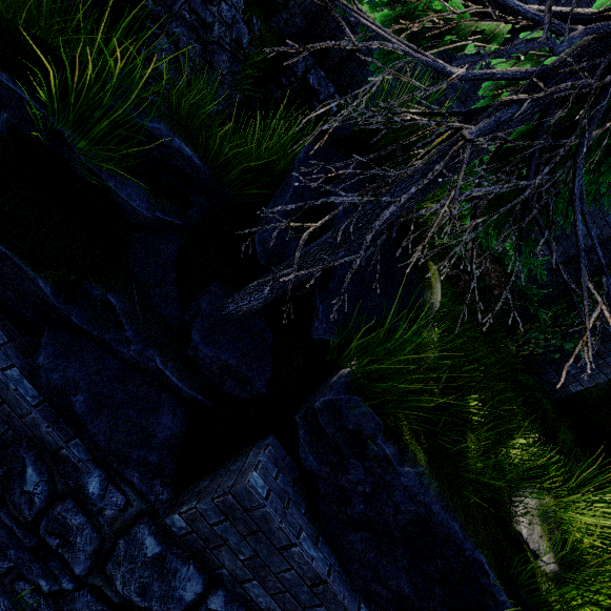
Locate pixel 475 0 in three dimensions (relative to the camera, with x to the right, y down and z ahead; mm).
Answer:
(940, -1686, 1848)

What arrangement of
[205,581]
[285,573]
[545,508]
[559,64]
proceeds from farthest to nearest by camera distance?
[545,508] → [205,581] → [285,573] → [559,64]

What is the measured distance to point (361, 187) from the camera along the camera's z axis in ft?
10.2

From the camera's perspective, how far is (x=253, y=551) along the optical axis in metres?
2.51

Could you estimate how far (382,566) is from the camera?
260 centimetres

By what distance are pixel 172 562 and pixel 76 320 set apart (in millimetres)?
2041

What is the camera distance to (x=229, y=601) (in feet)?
8.81

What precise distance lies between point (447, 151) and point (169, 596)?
3.77m

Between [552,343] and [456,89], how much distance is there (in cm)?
571

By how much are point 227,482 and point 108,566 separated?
116 centimetres

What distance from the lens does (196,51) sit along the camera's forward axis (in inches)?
214

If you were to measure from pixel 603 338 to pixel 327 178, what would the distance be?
6873mm

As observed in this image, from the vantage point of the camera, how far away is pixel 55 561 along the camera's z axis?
265 centimetres

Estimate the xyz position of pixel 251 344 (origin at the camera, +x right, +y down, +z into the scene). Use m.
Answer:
(-0.48, 0.35, 3.01)

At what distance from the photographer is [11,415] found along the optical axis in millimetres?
2712

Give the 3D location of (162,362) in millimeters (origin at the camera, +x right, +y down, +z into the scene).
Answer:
(-1194, 471, 2798)

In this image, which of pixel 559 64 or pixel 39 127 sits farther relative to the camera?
pixel 39 127

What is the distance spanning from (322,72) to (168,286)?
712 cm

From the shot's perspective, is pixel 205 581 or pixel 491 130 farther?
pixel 205 581

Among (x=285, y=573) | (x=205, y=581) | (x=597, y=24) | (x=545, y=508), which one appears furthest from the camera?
(x=545, y=508)

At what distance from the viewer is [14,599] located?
2838mm

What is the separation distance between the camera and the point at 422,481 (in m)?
2.45
